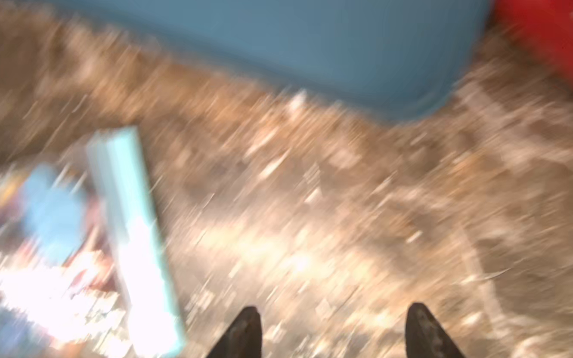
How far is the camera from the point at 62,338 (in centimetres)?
25.3

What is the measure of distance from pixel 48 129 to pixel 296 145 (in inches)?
7.16

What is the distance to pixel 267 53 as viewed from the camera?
0.603 ft

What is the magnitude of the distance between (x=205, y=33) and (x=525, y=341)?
29.0 cm

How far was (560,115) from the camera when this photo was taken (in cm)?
15.0

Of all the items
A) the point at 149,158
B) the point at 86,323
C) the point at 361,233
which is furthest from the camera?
the point at 86,323

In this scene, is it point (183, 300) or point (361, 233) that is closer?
point (361, 233)

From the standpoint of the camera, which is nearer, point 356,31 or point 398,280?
point 356,31

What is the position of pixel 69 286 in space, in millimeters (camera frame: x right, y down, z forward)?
(-148, 69, 236)

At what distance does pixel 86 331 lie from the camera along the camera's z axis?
0.839 feet

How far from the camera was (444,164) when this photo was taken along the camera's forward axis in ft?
0.569

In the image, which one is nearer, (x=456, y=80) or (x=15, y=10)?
(x=456, y=80)

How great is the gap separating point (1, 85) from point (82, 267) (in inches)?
5.33

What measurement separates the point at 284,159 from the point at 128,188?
0.352 feet

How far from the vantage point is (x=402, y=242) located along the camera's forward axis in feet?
0.626

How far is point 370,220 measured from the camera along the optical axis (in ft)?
0.633

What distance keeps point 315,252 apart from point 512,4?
0.598 ft

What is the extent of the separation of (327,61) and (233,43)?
0.201 feet

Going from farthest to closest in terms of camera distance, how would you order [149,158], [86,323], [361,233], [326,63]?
[86,323] → [149,158] → [361,233] → [326,63]

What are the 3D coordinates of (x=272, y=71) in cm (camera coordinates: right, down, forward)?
(-0.8, -6.5, 18.7)

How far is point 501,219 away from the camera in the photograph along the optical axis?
0.563ft

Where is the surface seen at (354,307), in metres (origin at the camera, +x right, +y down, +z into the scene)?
(0.051, 0.085, 0.209)

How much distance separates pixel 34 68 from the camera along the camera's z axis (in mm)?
229
